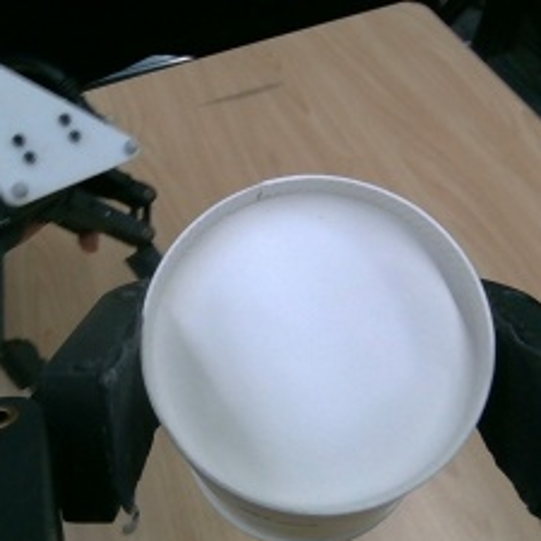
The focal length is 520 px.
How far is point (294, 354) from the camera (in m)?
0.082
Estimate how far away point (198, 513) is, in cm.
32.2
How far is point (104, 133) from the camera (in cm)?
21.4
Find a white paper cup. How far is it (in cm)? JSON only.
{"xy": [320, 352], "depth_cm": 8.2}
